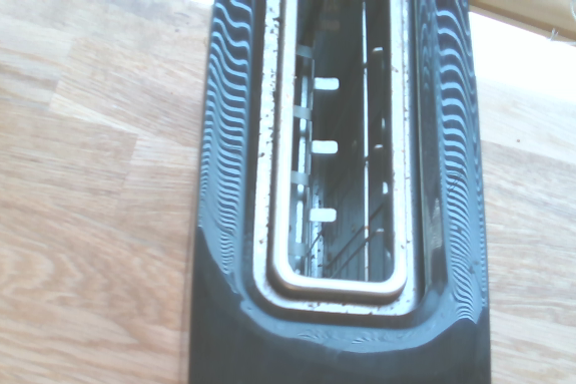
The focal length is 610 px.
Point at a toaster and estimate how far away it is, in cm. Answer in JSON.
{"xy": [335, 380], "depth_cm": 15.2}
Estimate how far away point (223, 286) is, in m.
0.157
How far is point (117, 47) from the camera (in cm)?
35.2
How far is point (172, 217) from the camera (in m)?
0.327
